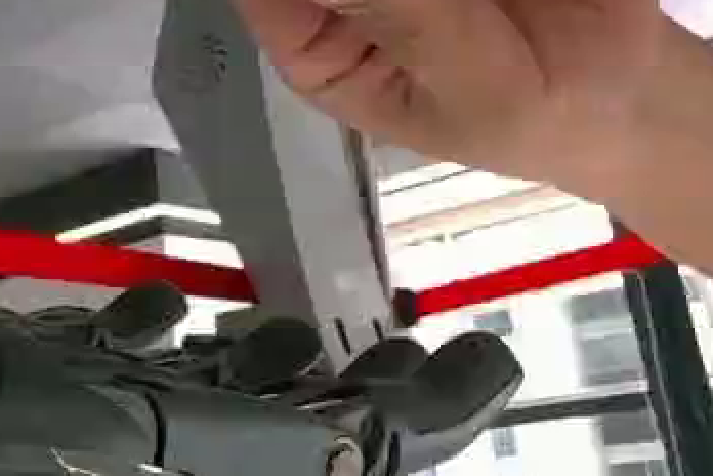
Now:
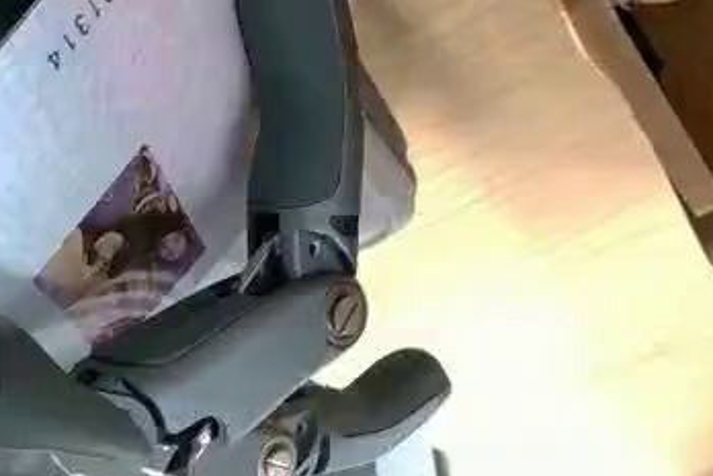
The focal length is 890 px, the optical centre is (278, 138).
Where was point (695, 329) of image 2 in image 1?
out of view
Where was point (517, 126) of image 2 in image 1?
out of view
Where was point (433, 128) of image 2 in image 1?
out of view
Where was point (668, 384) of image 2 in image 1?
out of view
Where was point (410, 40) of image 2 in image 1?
out of view
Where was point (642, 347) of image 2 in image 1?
out of view
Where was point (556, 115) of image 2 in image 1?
out of view
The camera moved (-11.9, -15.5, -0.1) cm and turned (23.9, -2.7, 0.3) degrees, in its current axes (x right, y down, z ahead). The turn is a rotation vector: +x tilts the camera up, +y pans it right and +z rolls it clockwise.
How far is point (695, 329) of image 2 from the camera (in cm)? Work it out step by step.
In image 1: out of view, so can't triangulate
Depth ≈ 31.1 cm
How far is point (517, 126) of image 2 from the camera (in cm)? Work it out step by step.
In image 1: out of view, so can't triangulate
Depth ≈ 21.3 cm
